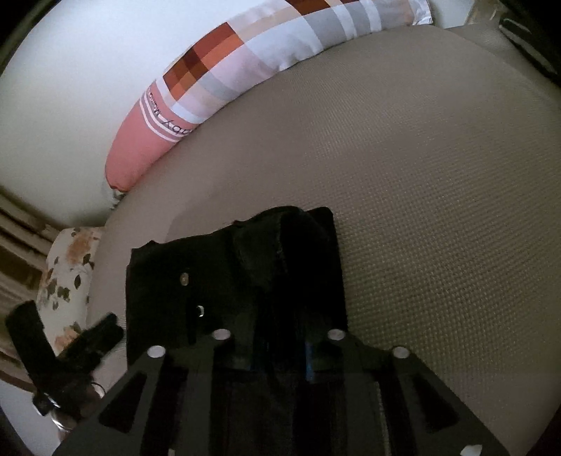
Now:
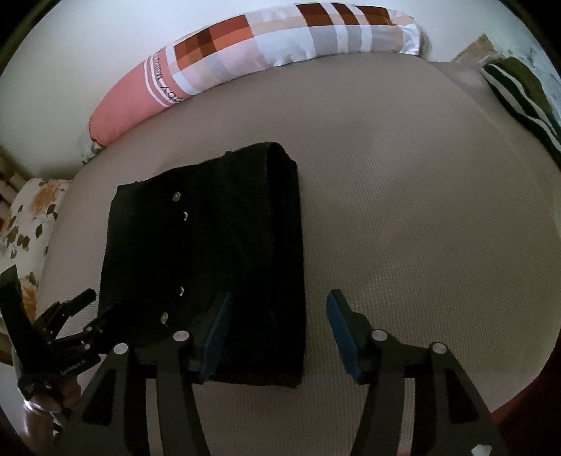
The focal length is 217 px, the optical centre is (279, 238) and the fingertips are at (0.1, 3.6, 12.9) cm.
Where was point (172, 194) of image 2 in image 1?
[179, 275]
